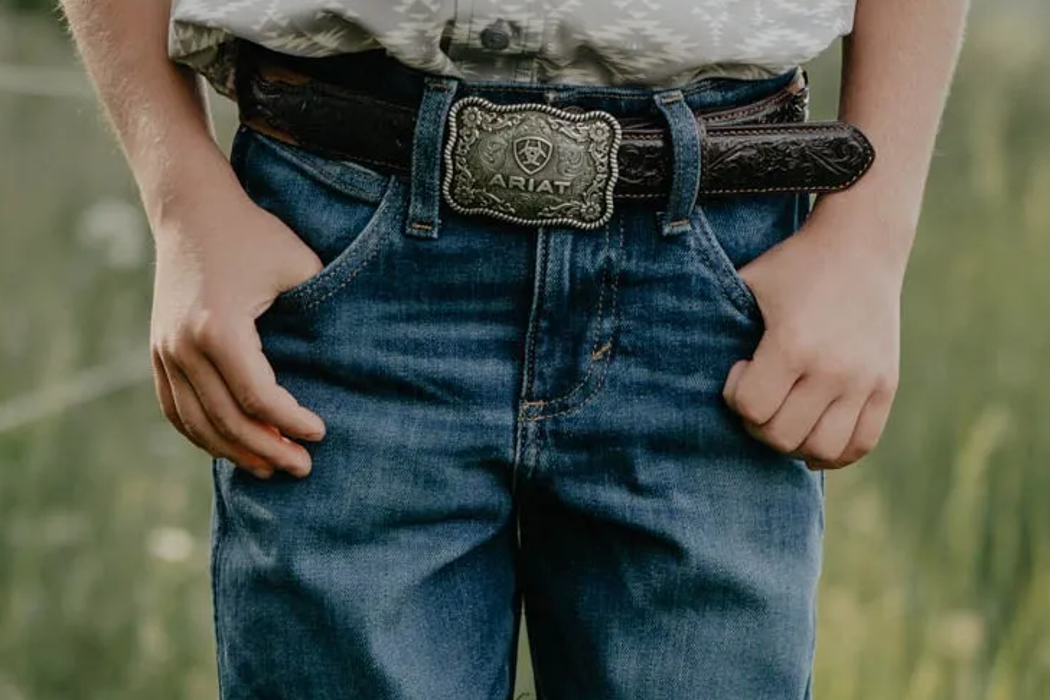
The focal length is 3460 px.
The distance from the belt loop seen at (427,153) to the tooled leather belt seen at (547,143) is 0.05m.
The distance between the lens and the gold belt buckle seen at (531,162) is 1.49m.
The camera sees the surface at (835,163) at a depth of 1.55m.
